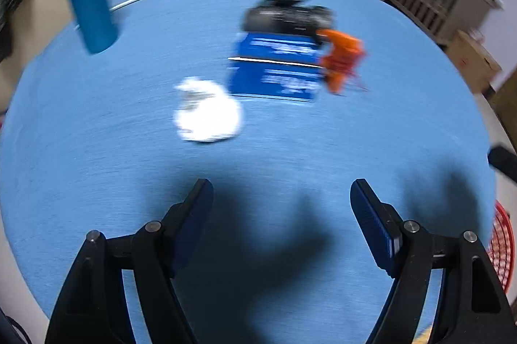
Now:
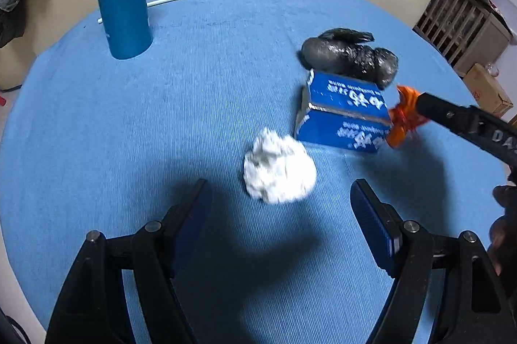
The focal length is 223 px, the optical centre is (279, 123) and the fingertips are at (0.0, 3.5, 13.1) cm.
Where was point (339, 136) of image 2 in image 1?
[267, 82]
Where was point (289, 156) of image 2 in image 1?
[209, 98]
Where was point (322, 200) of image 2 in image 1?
[253, 140]
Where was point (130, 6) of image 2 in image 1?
[97, 10]
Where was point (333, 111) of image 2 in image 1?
[258, 60]
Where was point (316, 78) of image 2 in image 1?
[247, 37]
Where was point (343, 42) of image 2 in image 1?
[280, 7]
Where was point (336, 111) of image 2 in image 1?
[260, 58]
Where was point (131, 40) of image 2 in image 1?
[101, 37]
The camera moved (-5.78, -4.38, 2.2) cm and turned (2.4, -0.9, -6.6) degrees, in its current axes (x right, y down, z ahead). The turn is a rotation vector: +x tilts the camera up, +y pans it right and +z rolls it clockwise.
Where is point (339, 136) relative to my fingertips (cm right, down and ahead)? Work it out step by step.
Match in image 1: (267, 82)
Lens distortion: small
With the camera's turn undone = (267, 82) rotated by (-2.4, 0.9, 6.6) degrees = (275, 91)
Disparity in x = 275 - 339 = -64 px
Pixels from centre = 275 - 279 = -4 px
Depth = (focal length * move right - pixels from centre * move ahead) / disparity = (223 * (-5.78) - (-4) * 2.2) / (-64) = (-1288.94 - (-8.8)) / (-64) = -1280.14 / (-64) = 20.0 cm
Right of the camera = (x - centre x) * depth / focal length = (339 - 279) * 20.0 / 223 = 5.4 cm
Down from the camera = (y - centre y) * depth / focal length = (136 - 123) * 20.0 / 223 = 1.2 cm
Offset = (right, down, depth) - fingertips = (5.4, 1.2, 20.0) - (0.0, 3.5, 13.1) = (5.4, -2.3, 6.9) cm
Would the fingertips close on that exact spot? no
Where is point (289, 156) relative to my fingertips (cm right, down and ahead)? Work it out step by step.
Match in image 1: (209, 98)
Lens distortion: small
With the camera's turn undone = (209, 98) rotated by (-2.4, 0.9, 6.6) degrees = (216, 100)
Disparity in x = 216 - 289 = -73 px
Pixels from centre = 216 - 279 = -63 px
Depth = (focal length * move right - pixels from centre * move ahead) / disparity = (223 * (-5.78) - (-63) * 2.2) / (-73) = (-1288.94 - (-138.6)) / (-73) = -1150.34 / (-73) = 15.8 cm
Right of the camera = (x - centre x) * depth / focal length = (289 - 279) * 15.8 / 223 = 0.7 cm
Down from the camera = (y - centre y) * depth / focal length = (156 - 123) * 15.8 / 223 = 2.3 cm
Offset = (right, down, depth) - fingertips = (0.7, 2.3, 15.8) - (0.0, 3.5, 13.1) = (0.7, -1.2, 2.7) cm
Would the fingertips close on that exact spot? no
